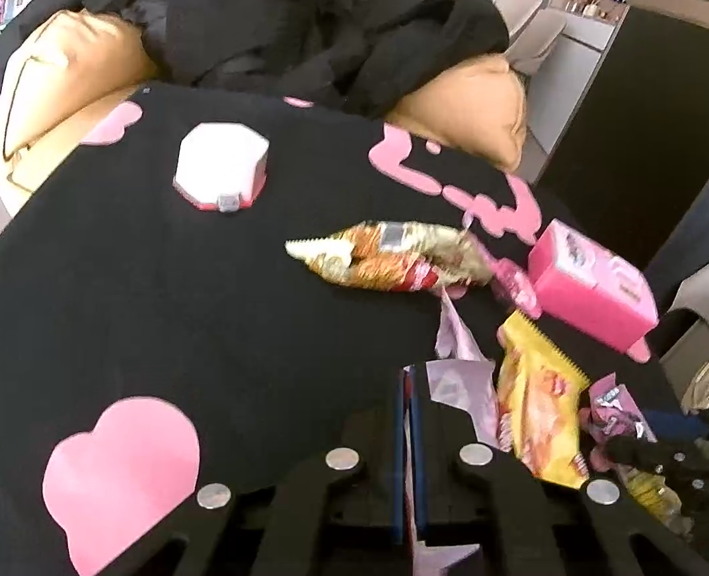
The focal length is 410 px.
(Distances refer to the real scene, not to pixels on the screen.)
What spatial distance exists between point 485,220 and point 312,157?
0.171m

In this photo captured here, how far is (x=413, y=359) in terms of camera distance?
224 mm

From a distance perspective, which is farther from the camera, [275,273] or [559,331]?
[559,331]

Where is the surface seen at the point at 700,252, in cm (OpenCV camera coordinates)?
(49.4, -5.1, 42.6)

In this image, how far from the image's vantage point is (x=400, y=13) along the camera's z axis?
19.56 inches

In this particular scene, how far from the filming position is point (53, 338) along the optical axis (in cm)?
15.9

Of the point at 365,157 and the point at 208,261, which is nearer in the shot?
the point at 208,261

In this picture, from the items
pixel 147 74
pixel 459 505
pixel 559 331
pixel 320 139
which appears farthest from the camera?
pixel 147 74

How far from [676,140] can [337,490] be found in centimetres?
64.5

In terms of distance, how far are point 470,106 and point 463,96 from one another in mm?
18

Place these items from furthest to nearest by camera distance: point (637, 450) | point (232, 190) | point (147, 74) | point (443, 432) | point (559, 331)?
point (147, 74) > point (559, 331) > point (232, 190) > point (637, 450) > point (443, 432)

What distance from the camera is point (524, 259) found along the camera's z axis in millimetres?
345

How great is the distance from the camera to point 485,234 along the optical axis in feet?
1.144

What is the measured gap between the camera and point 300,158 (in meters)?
0.337

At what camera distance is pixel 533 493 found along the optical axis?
63mm

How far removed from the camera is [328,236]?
277 mm

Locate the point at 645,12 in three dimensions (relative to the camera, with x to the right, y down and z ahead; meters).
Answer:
(0.541, -0.537, 0.493)

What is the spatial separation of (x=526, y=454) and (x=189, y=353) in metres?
0.176

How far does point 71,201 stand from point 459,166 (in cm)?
38.6

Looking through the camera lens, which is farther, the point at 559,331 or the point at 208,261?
the point at 559,331

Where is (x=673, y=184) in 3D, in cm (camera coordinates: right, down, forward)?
(44.6, -14.7, 43.0)

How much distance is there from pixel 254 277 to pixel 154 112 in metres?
0.223

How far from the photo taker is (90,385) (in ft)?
0.501
